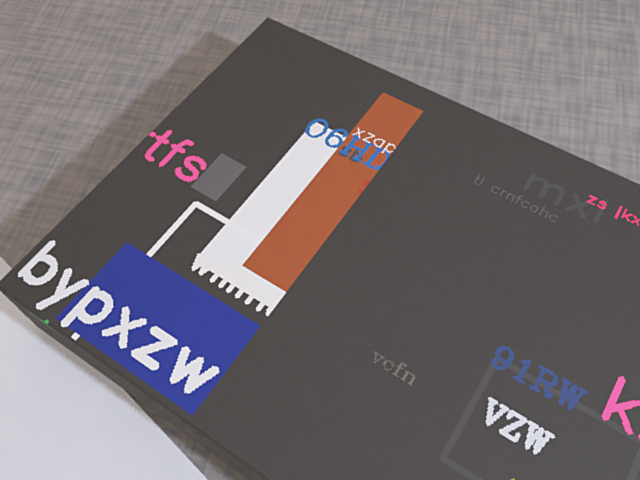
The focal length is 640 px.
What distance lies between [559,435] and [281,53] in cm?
16.8

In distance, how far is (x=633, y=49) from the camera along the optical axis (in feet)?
0.97

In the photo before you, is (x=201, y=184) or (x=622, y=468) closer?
(x=622, y=468)

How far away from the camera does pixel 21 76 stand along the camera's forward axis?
294 millimetres

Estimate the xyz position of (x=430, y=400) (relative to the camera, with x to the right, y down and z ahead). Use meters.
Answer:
(0.031, 0.045, 0.178)

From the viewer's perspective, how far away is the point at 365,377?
0.18 m

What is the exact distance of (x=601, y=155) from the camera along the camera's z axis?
26.4 cm

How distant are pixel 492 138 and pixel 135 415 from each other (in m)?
0.16

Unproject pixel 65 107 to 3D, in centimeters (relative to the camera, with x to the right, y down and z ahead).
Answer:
(-11.3, -5.9, 28.3)

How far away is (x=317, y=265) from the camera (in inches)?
7.92

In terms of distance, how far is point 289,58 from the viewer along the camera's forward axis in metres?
0.25

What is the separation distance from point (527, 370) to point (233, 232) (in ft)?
0.33

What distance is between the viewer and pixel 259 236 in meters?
0.21

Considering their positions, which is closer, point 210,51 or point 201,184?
point 201,184

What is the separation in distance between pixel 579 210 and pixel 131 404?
16.3 cm

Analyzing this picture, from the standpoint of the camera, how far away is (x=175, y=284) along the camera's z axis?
0.652 ft

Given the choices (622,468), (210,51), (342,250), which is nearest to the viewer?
(622,468)

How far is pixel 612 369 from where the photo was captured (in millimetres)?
182

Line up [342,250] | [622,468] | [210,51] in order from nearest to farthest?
1. [622,468]
2. [342,250]
3. [210,51]

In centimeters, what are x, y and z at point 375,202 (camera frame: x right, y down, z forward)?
(1.9, -1.3, 21.3)

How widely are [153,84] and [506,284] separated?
18.3 centimetres

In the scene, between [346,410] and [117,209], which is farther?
[117,209]

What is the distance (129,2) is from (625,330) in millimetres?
270
